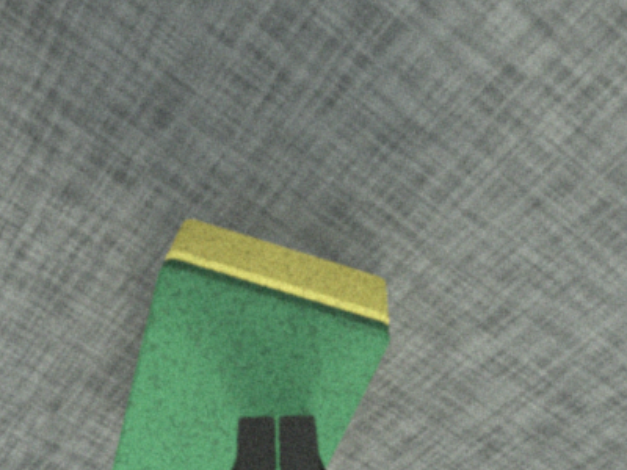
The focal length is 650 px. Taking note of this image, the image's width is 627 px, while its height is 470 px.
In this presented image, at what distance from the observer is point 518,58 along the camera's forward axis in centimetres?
14.2

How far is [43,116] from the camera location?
154 millimetres

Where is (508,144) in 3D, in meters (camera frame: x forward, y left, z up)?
(0.151, -0.045, 0.021)

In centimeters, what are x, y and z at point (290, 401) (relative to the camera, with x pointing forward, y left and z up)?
(15.9, 0.6, -4.1)

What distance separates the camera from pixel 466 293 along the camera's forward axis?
0.17 m

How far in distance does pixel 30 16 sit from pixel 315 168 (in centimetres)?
7.3

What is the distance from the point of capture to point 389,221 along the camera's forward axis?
16.2cm

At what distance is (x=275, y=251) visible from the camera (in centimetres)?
16.2

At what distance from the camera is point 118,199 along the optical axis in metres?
0.16

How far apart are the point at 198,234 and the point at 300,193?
27 mm

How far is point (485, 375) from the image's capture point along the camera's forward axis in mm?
185

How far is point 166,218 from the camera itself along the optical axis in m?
0.17
